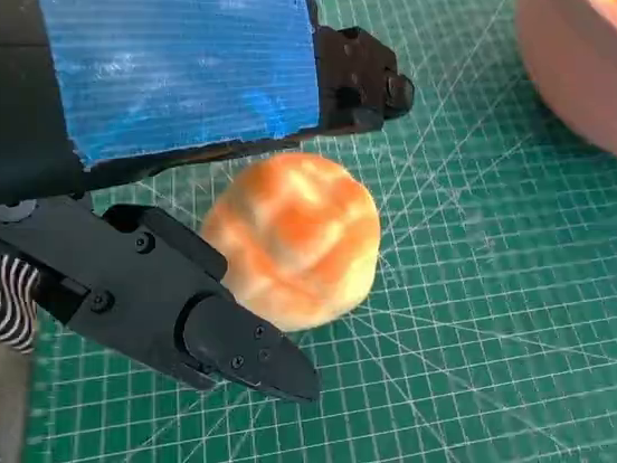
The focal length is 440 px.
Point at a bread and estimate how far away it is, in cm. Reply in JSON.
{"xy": [294, 225], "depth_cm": 13.3}
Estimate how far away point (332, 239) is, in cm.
13.4
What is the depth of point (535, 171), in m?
0.230
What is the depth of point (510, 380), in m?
0.180
